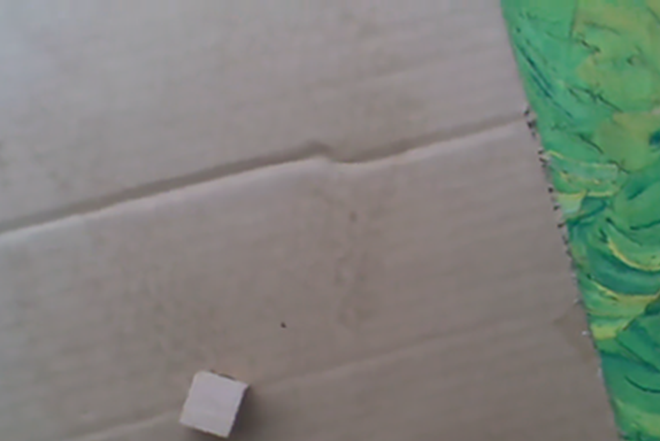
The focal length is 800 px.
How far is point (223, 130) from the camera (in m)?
0.320
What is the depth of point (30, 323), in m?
0.318
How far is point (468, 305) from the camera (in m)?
0.325
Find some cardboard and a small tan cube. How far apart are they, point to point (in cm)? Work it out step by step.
Cardboard: pixel (153, 192), depth ≈ 31.9 cm
Small tan cube: pixel (214, 395), depth ≈ 30.4 cm
Gap across the image ≈ 8.4 cm
Depth gap = 31.9 - 30.4 = 1.5 cm
Total distance = sqrt(gap across the image^2 + depth gap^2) = sqrt(8.4^2 + 1.5^2) = 8.5 cm
